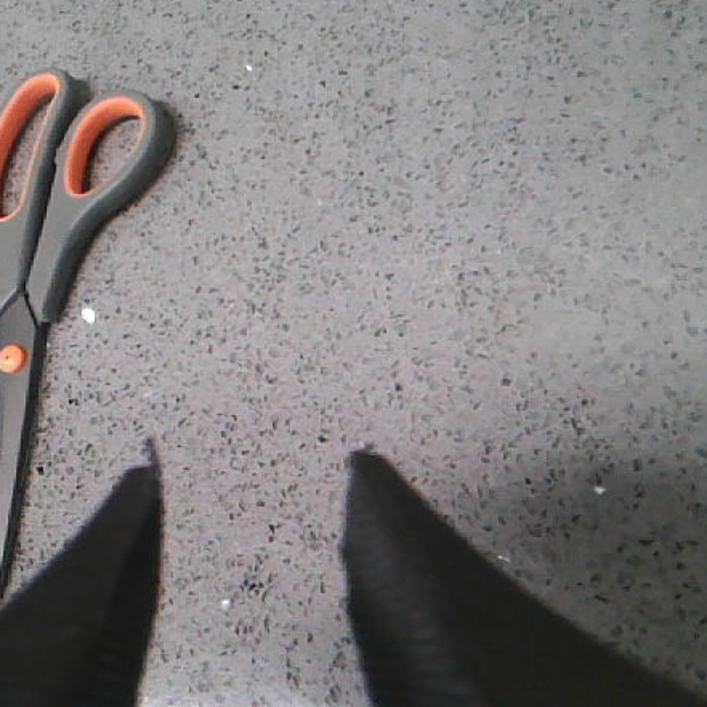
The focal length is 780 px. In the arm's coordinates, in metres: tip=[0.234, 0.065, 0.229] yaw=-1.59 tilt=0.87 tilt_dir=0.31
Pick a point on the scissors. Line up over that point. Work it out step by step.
Scissors: at (39, 241)
Spot straight below the gripper: (412, 590)
Gap right in the picture ≈ -0.118 m
Gap up in the picture ≈ 0.126 m
Picture right, in the arm's axes = (cos(yaw), sin(yaw)) = (cos(-1.59), sin(-1.59)) = (-0.019, -1.000)
Picture up, in the arm's axes = (-sin(yaw), cos(yaw)) = (1.000, -0.019)
Move = gap right * picture right + gap up * picture up = -0.118 * (-0.019, -1.000) + 0.126 * (1.000, -0.019) = (0.128, 0.116) m
New position = tip + move = (0.234, 0.065) + (0.128, 0.116) = (0.362, 0.181) m
Distance to move = sqrt(0.128^2 + 0.116^2) = 0.173 m
Lined up to begin with (within 0.02 m)? 0.173 >= 0.02, so no
